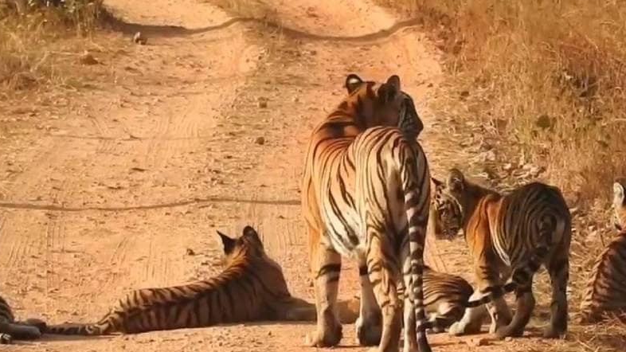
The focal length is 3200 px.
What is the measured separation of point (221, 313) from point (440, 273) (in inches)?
52.8

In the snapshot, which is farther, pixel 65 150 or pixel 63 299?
pixel 65 150

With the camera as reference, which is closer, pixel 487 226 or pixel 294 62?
pixel 487 226

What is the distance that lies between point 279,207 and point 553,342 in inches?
308

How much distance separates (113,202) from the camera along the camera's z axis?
23.9 meters

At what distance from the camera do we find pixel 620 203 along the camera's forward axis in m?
18.7

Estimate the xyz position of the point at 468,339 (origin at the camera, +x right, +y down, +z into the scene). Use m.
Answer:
(0.81, 0.85, 16.55)

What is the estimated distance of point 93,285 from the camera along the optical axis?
20.1 m

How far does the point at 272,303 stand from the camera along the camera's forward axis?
18.5m

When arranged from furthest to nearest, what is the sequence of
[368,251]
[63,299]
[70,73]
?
[70,73]
[63,299]
[368,251]

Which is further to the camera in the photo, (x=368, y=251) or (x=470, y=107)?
(x=470, y=107)

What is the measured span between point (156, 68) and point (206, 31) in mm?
3970

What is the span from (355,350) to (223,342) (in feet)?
2.36

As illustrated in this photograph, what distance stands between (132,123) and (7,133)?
5.91ft

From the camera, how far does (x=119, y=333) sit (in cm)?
1747

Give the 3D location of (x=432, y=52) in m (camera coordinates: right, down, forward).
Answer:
(1.25, -1.28, 33.31)

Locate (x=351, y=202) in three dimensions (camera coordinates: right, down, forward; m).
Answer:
(0.19, 0.13, 15.71)

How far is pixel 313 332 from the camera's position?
54.7 ft

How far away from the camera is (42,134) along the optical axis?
2800cm

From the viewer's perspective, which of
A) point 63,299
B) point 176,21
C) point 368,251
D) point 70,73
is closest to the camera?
point 368,251

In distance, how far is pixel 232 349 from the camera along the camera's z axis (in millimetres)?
16108

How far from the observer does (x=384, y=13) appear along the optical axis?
38380 millimetres

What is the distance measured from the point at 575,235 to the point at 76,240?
11.3 ft
